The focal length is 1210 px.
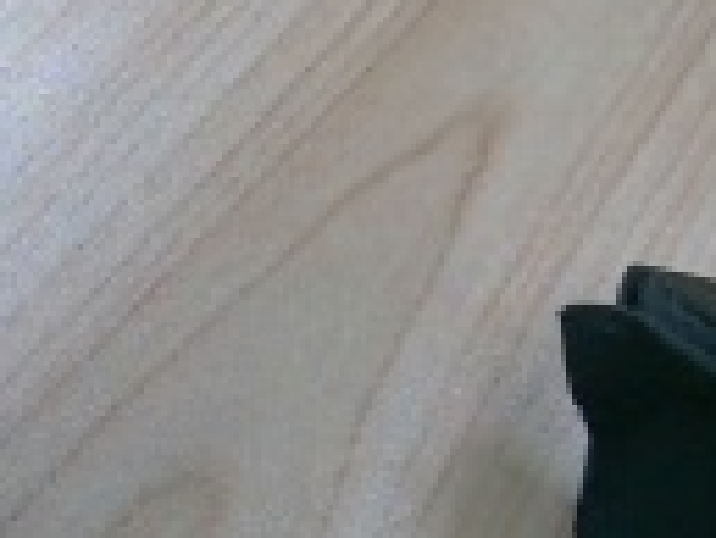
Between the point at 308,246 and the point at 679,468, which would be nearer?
the point at 679,468

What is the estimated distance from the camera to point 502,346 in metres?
0.12

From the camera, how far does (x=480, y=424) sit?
11.1 centimetres

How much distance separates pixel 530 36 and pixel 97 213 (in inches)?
1.98

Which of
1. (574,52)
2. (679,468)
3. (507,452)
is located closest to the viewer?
(679,468)

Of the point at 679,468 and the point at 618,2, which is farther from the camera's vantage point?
the point at 618,2

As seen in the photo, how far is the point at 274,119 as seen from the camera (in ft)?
0.41

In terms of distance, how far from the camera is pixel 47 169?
11.5 centimetres

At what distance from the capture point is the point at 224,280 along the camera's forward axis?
0.371ft

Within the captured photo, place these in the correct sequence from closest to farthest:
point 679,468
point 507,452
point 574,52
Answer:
point 679,468
point 507,452
point 574,52

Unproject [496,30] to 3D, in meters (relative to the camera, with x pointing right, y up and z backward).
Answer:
(0.013, 0.025, -0.134)

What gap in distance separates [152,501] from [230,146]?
38mm

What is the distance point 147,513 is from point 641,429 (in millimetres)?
39

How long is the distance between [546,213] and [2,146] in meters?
0.05

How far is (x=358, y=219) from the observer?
11.9cm

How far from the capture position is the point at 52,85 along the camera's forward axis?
0.12m

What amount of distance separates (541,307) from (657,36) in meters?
0.04

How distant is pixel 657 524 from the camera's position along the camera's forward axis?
89 millimetres

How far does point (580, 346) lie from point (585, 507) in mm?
17

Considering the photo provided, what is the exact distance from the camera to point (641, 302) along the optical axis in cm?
9.4

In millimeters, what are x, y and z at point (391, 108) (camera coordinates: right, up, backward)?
(3, 16, -127)

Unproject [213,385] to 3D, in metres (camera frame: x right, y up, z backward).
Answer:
(-0.013, -0.010, -0.107)
